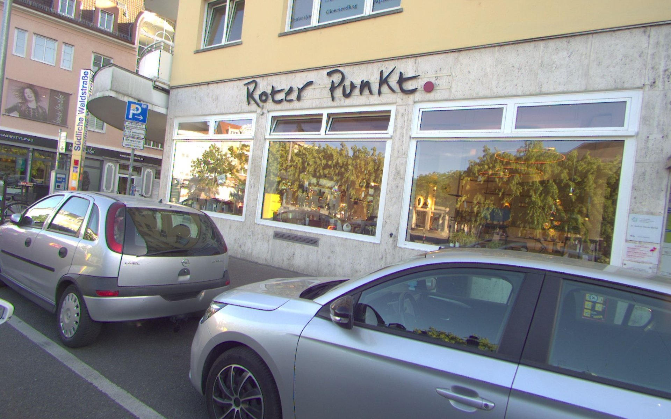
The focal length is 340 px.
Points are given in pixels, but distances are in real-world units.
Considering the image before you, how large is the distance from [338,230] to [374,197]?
19.4m

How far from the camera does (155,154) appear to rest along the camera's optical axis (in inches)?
1013

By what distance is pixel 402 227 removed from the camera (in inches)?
253

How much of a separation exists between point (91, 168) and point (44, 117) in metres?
3.76

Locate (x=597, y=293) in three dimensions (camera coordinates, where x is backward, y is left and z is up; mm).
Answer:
(-1553, -1174, -323)

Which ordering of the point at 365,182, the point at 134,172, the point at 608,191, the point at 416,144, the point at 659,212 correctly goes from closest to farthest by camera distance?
1. the point at 659,212
2. the point at 416,144
3. the point at 608,191
4. the point at 365,182
5. the point at 134,172

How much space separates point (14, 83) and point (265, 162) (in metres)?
22.6

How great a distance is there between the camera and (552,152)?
6.15 metres

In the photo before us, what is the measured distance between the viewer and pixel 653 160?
4647 mm

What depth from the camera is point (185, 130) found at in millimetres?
10354

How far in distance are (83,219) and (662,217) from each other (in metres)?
6.93

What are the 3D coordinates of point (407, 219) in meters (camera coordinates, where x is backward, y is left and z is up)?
(-6.40, -1.31, -0.01)

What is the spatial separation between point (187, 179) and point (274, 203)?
3.72 metres

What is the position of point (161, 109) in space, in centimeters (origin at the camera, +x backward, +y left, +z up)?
(-1016, 516, 310)

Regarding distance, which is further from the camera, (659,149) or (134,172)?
(134,172)

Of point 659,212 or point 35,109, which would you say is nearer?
point 659,212

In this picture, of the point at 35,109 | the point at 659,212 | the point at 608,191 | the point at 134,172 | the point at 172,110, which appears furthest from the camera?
the point at 134,172

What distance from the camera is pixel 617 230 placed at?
5595 mm

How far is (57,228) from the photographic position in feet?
12.5

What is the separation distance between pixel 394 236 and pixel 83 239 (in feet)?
15.5

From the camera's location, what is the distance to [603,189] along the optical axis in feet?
25.0

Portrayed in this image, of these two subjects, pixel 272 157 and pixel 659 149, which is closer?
pixel 659 149

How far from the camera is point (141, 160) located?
989 inches
